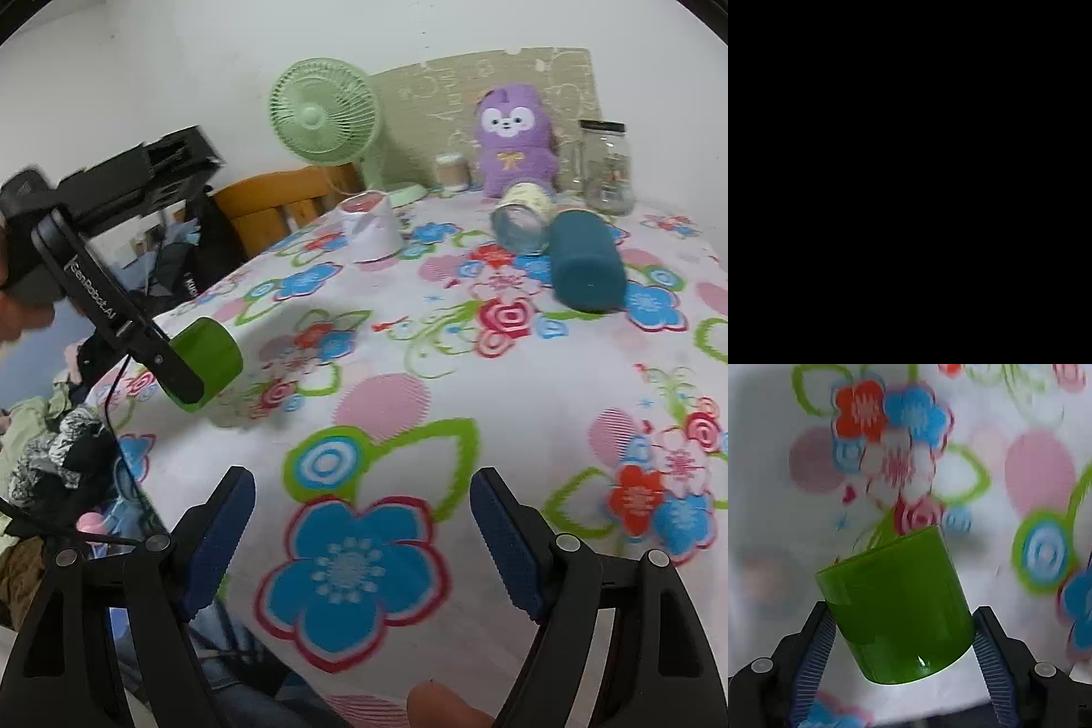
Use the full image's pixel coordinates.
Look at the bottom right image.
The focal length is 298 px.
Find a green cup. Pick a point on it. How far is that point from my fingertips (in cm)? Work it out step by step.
Where the fingertips would meet: pixel (900, 609), depth ≈ 13.1 cm
Green cup: pixel (898, 606), depth ≈ 9.1 cm
Ahead = object depth - fingertip depth = 9.1 - 13.1 = -4.0 cm
Right of the fingertips ≈ 0.0 cm
Down from the fingertips ≈ -1.2 cm
Total distance = sqrt(ahead^2 + right^2 + down^2) = sqrt((-4.0)^2 + 0.0^2 + (-1.2)^2) = 4.2 cm
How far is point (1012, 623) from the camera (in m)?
0.173
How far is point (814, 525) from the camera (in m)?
0.157
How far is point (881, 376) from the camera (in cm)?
15.7
